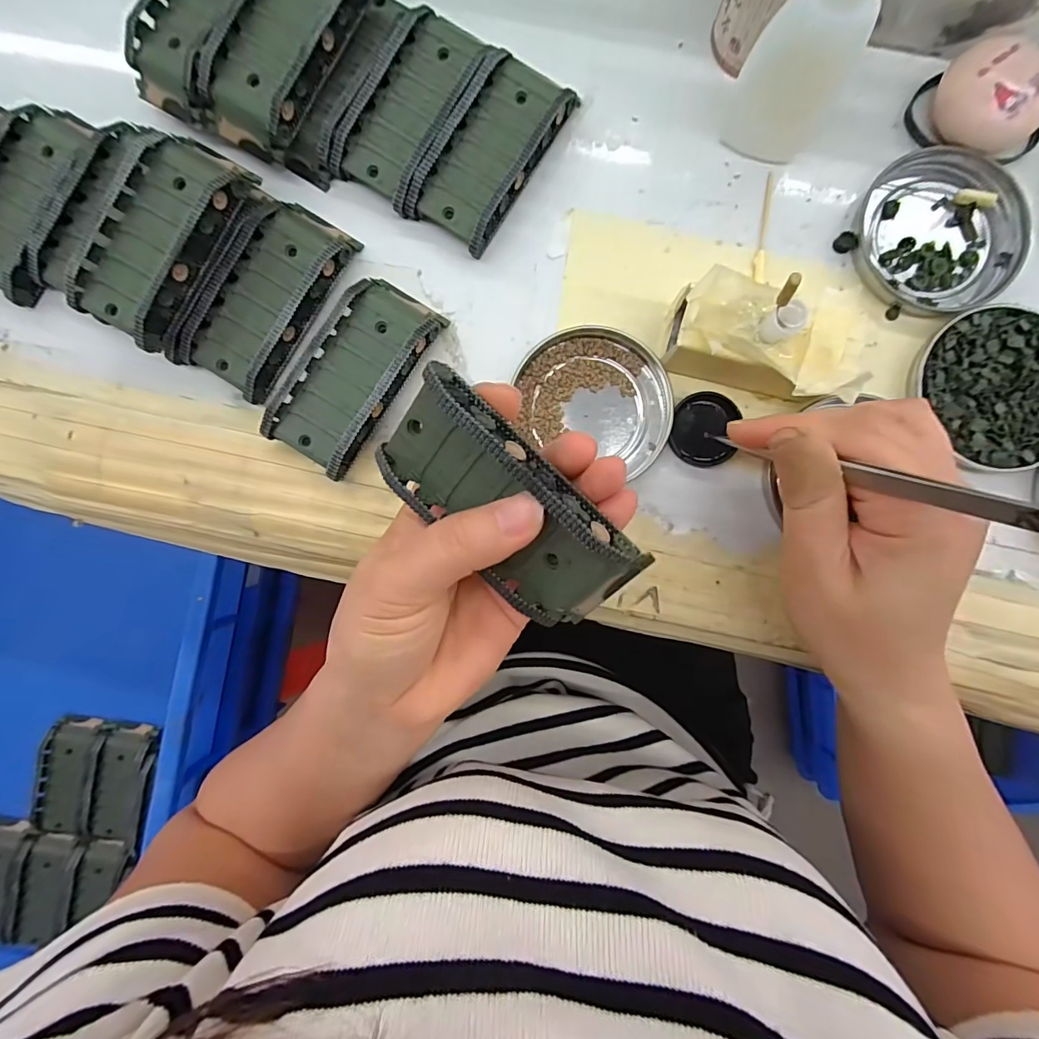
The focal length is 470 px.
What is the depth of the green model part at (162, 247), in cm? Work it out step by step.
Edge pixels: (210, 150), (110, 326)
Actual span ≈ 9.7 cm
Apparent span = √((210 − 110)² + (326 − 150)²) = 202 px
Depth = focal length × actual span / apparent span = 470 × 9.7 / 202 = 22.6 cm
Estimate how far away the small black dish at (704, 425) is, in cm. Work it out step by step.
Edge pixels: (704, 391), (704, 468)
Actual span ≈ 3.8 cm
Apparent span = 468 − 391 = 77 px
Depth = focal length × actual span / apparent span = 470 × 3.8 / 77 = 23.2 cm
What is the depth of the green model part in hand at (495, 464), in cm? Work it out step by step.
Edge pixels: (407, 409), (607, 599)
Actual span ≈ 9.6 cm
Apparent span = √((607 − 407)² + (599 − 409)²) = 276 px
Depth = focal length × actual span / apparent span = 470 × 9.6 / 276 = 16.3 cm
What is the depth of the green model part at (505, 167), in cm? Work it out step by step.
Edge pixels: (544, 75), (444, 229)
Actual span ≈ 9.1 cm
Apparent span = √((544 − 444)² + (229 − 75)²) = 184 px
Depth = focal length × actual span / apparent span = 470 × 9.1 / 184 = 23.2 cm
